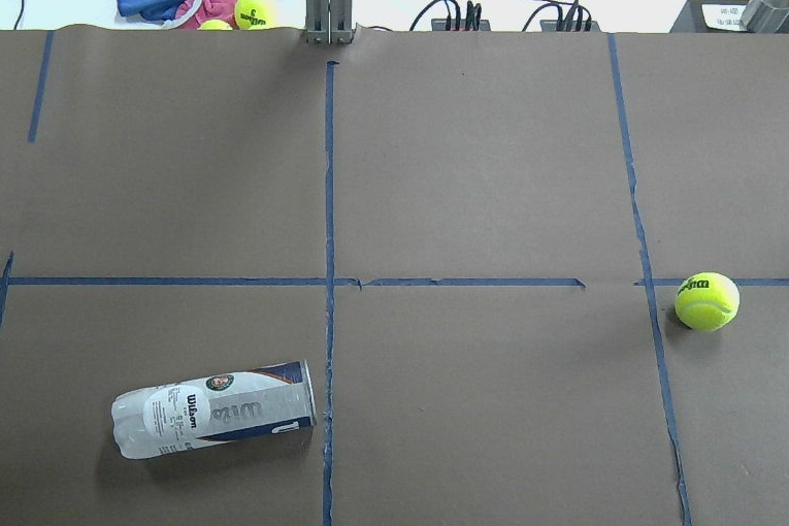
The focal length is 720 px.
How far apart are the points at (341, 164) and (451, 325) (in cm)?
26.8
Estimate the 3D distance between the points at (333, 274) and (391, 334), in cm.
10.6
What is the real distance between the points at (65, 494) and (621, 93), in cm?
88.8
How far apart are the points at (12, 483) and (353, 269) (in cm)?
46.5
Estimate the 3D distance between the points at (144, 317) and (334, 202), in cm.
28.3
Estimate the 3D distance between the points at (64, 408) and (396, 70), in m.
0.641
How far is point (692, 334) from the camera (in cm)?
87.0
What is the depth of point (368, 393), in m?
0.849
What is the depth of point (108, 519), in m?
0.791
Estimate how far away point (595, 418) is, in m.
0.836
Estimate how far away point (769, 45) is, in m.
1.032
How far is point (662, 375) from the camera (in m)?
0.855
